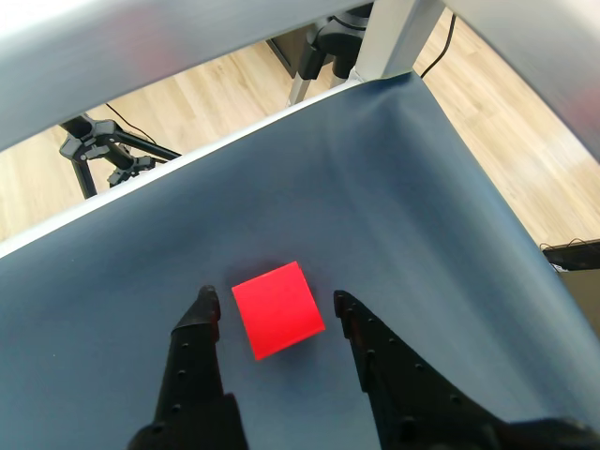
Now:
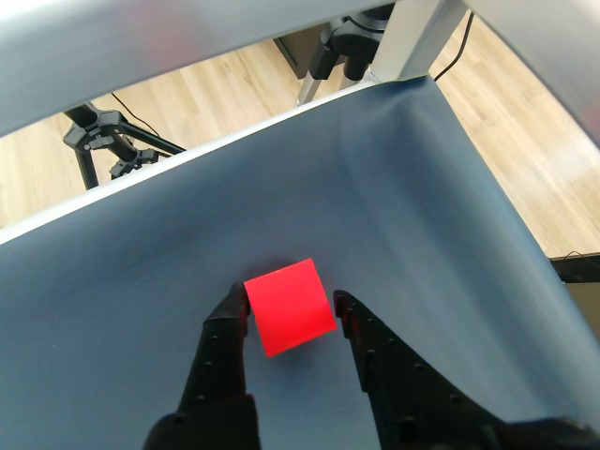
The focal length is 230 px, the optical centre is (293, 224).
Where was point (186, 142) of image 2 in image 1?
[183, 146]
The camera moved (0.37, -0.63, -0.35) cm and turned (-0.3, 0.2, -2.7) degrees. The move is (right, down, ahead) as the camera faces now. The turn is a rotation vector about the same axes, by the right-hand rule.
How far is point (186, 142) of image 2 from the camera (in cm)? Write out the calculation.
Same point in image 1: (183, 146)
Lens distortion: small
With the camera's turn undone = (183, 146) rotated by (0.3, -0.2, 2.7) degrees = (186, 139)
Disparity in y = 139 - 142 = -3 px, too small to triangulate
Estimated depth: about 98.4 cm
